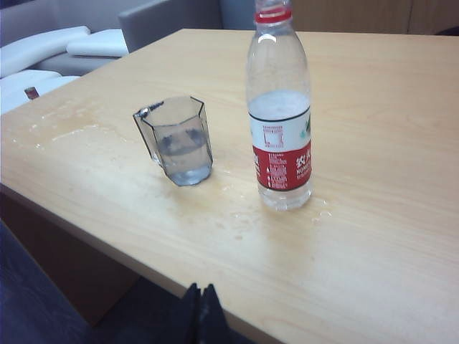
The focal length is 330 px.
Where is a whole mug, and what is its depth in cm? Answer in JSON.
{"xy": [178, 140], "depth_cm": 40.5}
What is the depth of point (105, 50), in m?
2.096
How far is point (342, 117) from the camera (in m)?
0.544
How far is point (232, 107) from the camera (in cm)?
63.3
